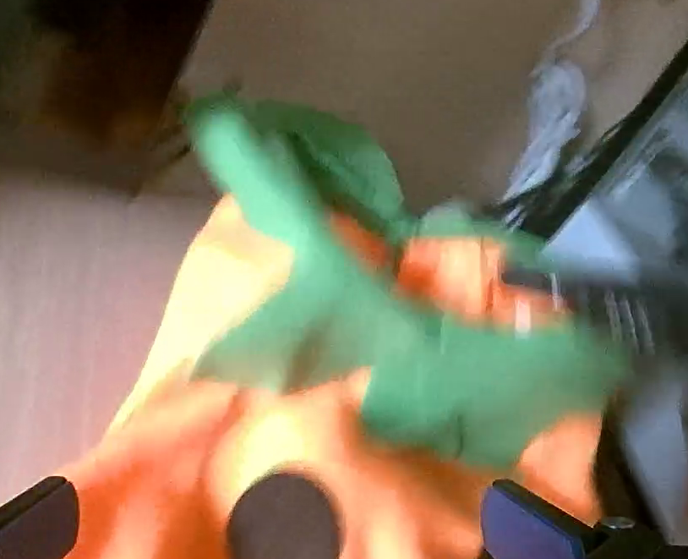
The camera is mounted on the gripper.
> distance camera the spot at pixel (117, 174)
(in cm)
24.1 cm
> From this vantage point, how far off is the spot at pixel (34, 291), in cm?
29.6 cm
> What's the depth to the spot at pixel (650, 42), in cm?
49.8 cm
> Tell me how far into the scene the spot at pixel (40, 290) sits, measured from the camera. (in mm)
299 mm
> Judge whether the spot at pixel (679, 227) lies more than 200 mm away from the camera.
yes
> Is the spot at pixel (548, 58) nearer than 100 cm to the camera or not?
yes
